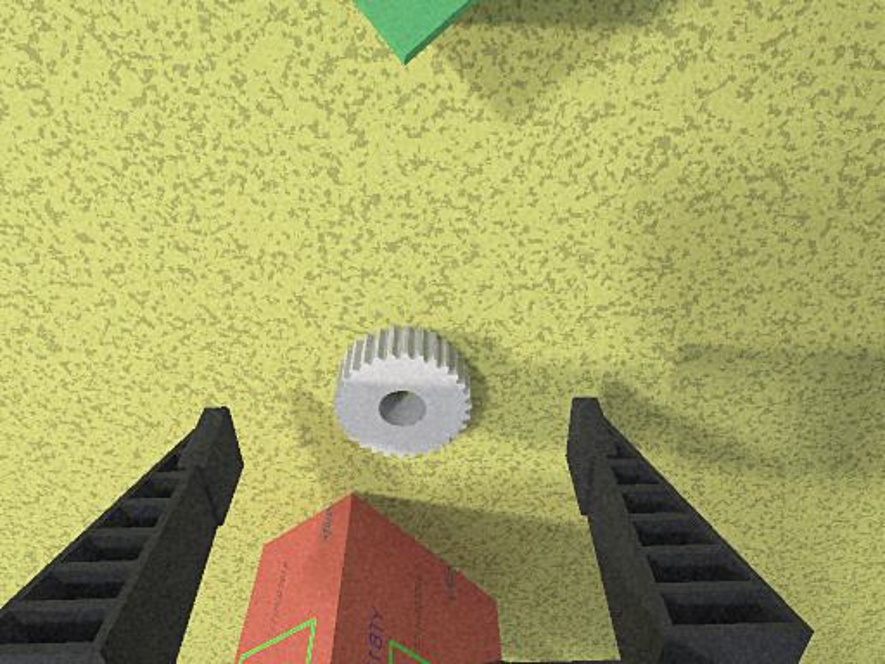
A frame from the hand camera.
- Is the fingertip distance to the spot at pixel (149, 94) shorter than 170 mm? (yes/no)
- Yes.
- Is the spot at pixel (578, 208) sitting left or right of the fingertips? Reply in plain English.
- My answer: right.
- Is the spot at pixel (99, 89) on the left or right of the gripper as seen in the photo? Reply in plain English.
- Going by the photo, left.
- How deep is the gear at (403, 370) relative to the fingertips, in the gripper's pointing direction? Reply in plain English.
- 14 mm forward.
